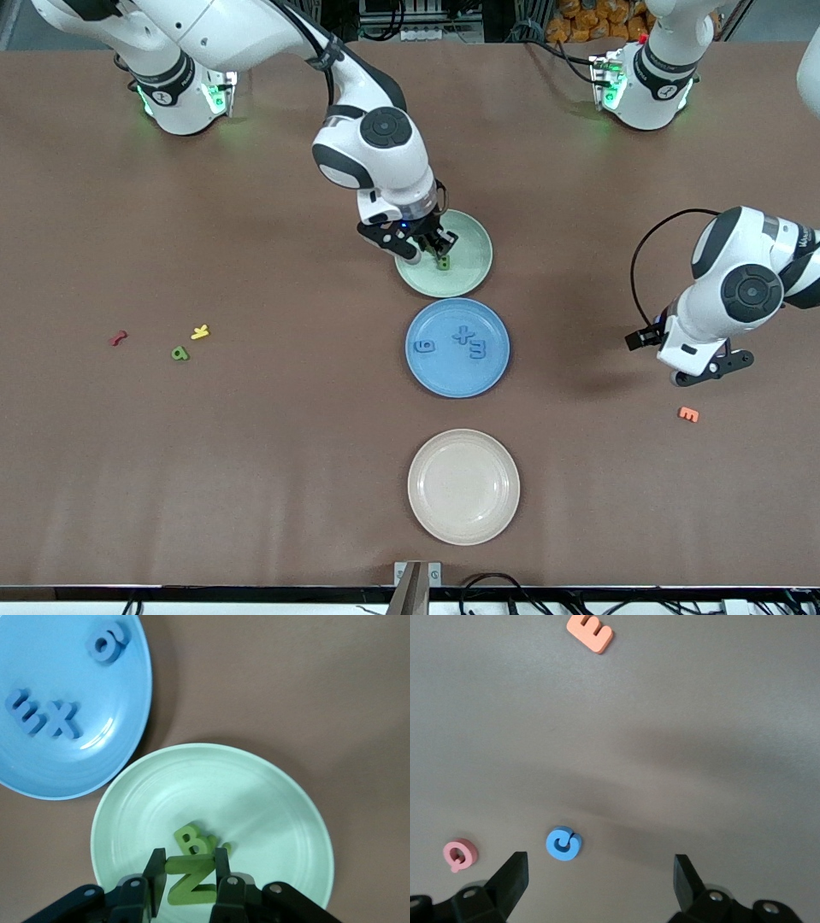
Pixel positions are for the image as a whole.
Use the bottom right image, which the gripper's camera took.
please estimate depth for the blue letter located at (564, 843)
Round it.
0.23 metres.

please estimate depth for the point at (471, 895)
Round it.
0.10 metres.

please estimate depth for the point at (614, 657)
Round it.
0.19 metres.

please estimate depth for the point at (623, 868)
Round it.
0.24 metres.

